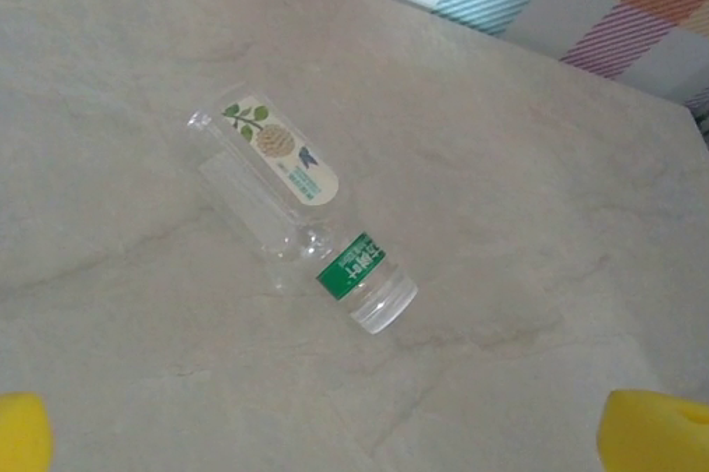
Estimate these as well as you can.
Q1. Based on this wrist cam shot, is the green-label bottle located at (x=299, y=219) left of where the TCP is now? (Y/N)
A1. Y

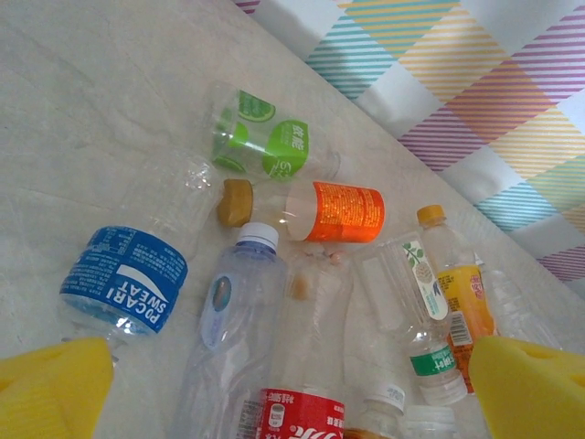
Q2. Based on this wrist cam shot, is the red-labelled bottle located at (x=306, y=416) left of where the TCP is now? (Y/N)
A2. N

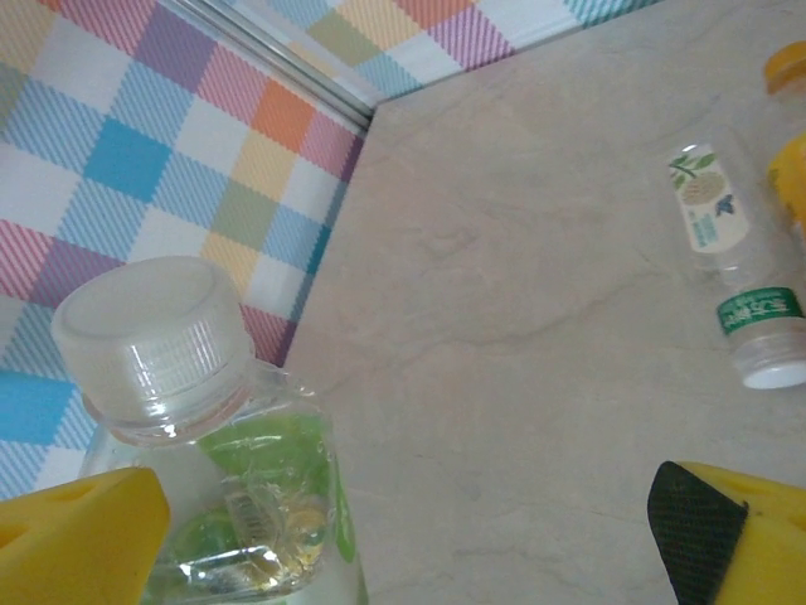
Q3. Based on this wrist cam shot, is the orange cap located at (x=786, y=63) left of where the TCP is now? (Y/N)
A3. N

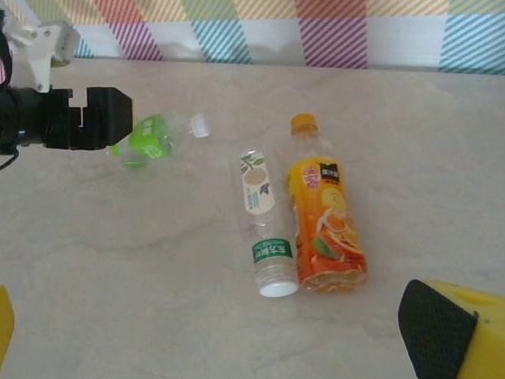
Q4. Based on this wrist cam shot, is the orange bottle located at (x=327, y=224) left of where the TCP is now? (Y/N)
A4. N

